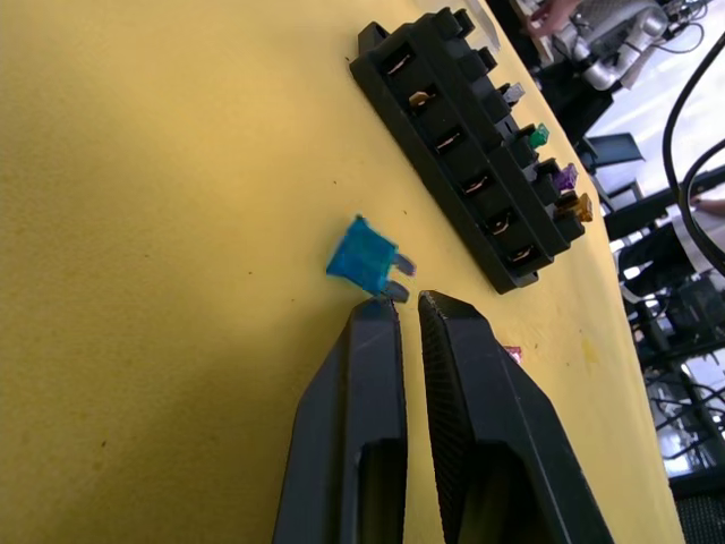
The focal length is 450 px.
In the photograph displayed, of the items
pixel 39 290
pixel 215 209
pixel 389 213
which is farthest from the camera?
pixel 389 213

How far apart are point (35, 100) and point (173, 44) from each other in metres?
0.04

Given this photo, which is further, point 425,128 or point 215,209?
point 425,128

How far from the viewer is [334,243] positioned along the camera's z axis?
0.11m

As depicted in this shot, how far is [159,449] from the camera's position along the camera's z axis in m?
0.06

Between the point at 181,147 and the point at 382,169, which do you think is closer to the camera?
the point at 181,147

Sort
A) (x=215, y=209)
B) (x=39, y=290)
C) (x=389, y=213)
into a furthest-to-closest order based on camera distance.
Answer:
1. (x=389, y=213)
2. (x=215, y=209)
3. (x=39, y=290)

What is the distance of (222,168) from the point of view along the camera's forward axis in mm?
93

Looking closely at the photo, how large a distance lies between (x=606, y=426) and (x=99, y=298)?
0.20m

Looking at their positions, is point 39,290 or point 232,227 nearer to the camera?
point 39,290

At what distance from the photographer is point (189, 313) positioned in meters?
0.07

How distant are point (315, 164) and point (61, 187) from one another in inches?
2.41

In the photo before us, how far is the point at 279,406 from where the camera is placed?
3.04 inches

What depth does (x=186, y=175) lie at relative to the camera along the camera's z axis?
0.09 metres

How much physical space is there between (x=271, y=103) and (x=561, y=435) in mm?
98

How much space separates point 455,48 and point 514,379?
0.12m

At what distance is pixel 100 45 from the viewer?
8.4 centimetres

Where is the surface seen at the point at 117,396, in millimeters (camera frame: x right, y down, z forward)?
(-34, 18, 62)

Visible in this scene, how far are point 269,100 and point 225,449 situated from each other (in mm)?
85

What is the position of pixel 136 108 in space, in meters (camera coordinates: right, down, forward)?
(-0.042, -0.030, 0.084)

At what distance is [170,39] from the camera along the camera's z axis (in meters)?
0.10

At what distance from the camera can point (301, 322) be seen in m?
0.09

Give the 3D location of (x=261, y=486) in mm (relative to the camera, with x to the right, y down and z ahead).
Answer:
(-15, 35, 69)
